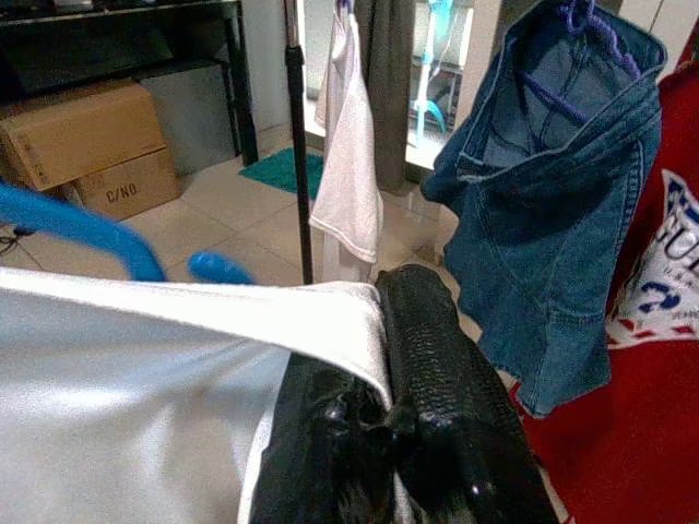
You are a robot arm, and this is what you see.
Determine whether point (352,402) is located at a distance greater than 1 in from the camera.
Yes.
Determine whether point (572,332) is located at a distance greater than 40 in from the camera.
No.
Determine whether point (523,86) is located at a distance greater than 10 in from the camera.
Yes.
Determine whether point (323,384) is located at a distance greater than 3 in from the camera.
No.
